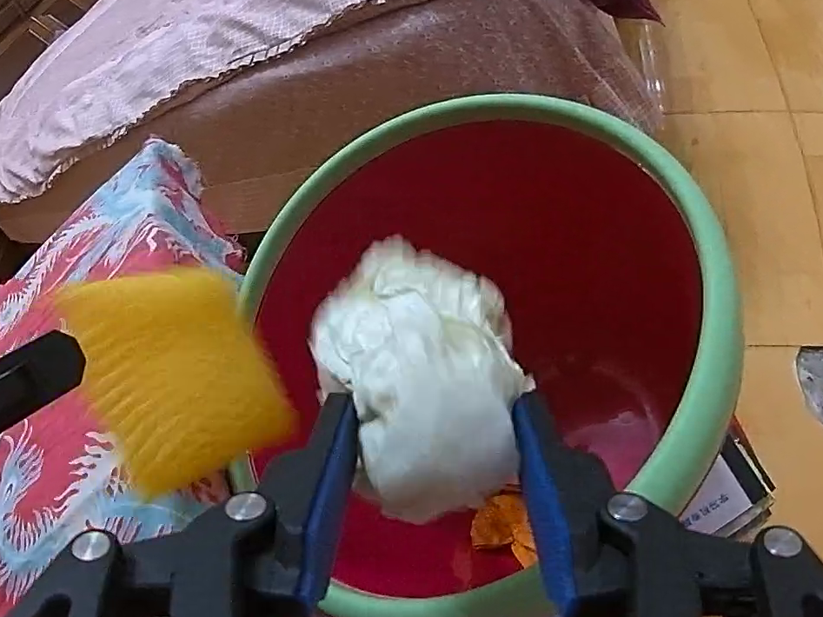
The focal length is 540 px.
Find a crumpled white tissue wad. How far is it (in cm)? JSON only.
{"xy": [422, 374], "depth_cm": 11.2}
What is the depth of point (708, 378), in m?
0.138
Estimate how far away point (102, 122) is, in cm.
88.2
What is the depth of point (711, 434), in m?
0.133
